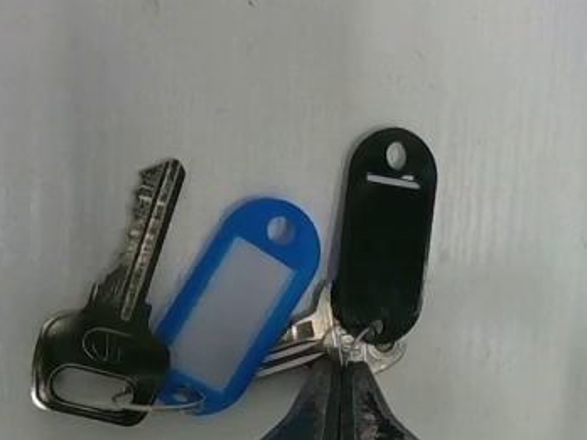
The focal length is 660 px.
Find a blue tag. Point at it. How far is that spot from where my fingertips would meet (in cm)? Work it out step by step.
Where the fingertips would meet: at (340, 377), depth: about 14.9 cm
Blue tag: at (223, 326), depth: about 13.7 cm
Ahead = object depth - fingertip depth = 13.7 - 14.9 = -1.2 cm
Right of the fingertips: about -2.4 cm
Down from the fingertips: about -1.2 cm
Distance = sqrt(ahead^2 + right^2 + down^2) = sqrt((-1.2)^2 + (-2.4)^2 + (-1.2)^2) = 2.9 cm
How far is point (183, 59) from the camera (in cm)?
12.4
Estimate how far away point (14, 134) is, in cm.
11.4
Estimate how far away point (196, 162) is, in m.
0.129
